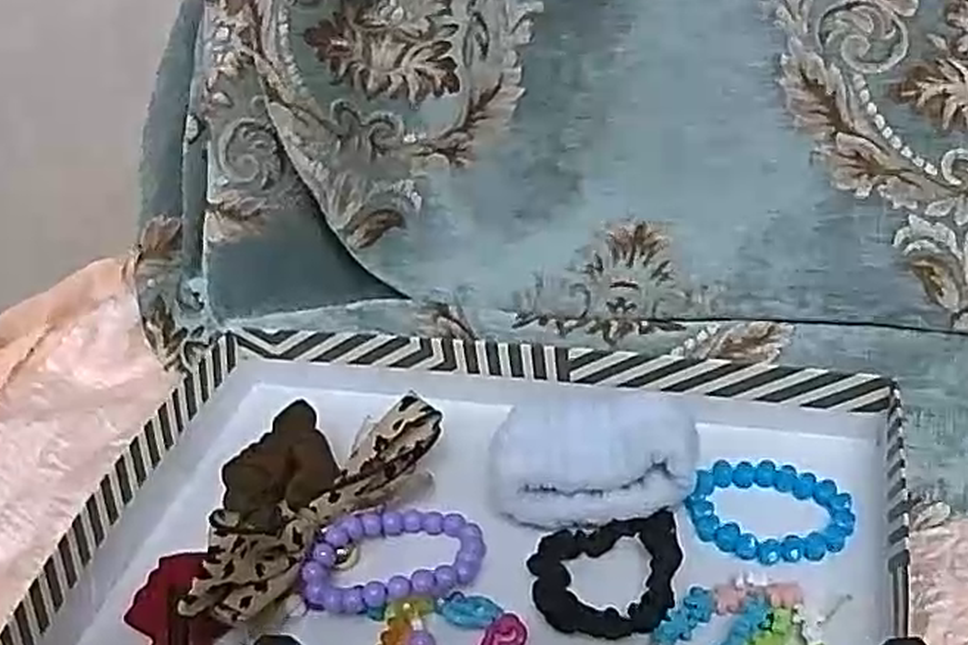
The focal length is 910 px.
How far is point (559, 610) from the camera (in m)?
0.333
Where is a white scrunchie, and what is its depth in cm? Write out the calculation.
Location: (579, 460)
Endpoints: (490, 468), (696, 441)
Span in pixels = sqrt((696 - 490)^2 + (468 - 441)^2) = 208 px
True span ≈ 8.2 cm
Distance from the camera = focal length * true span / span in pixels = 910 * 8.2 / 208 = 35.9 cm
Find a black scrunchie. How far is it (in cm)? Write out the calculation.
Location: (653, 532)
Endpoints: (534, 598), (680, 563)
Span in pixels = sqrt((680 - 534)^2 + (598 - 563)^2) = 150 px
True span ≈ 5.7 cm
Distance from the camera = focal length * true span / span in pixels = 910 * 5.7 / 150 = 34.6 cm
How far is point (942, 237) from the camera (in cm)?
39.3
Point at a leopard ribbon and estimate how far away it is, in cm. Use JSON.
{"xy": [252, 566], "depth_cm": 32.5}
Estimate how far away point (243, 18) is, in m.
0.423
